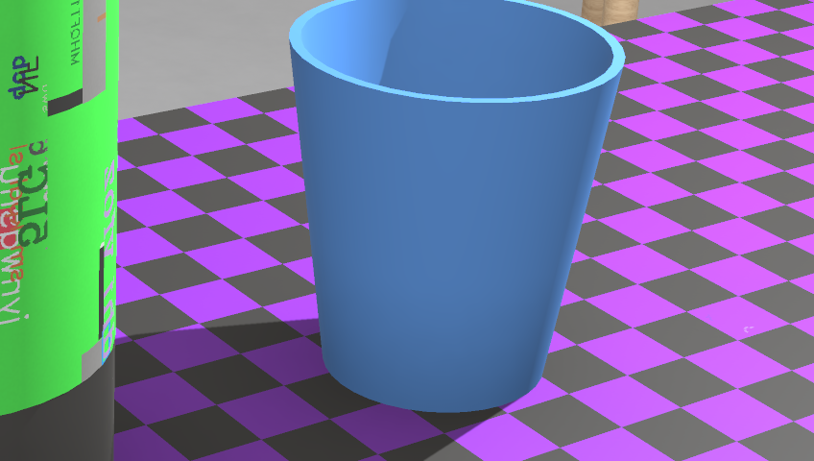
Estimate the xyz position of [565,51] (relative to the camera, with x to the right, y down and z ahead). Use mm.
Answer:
(43, -48, 598)

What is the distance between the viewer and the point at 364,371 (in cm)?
58.2

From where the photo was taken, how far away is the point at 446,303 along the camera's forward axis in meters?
0.563

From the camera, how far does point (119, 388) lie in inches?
22.91

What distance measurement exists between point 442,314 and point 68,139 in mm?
130

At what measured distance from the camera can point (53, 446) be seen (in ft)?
1.631

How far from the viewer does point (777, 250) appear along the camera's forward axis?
0.691m

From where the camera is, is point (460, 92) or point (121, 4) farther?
point (121, 4)

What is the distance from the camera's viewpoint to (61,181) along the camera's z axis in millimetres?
473

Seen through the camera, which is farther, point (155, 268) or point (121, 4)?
point (121, 4)

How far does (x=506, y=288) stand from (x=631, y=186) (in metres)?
0.175

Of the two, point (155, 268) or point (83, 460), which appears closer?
point (83, 460)

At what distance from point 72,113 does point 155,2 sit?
239.2cm

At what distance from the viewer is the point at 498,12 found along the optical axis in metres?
0.608

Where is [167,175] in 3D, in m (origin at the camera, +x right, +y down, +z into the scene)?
(-0.077, -0.018, 0.715)

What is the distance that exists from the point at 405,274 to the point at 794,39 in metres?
0.366

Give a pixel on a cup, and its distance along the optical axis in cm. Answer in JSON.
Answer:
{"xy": [446, 187], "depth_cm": 54.5}

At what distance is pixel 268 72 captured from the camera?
8.608 ft
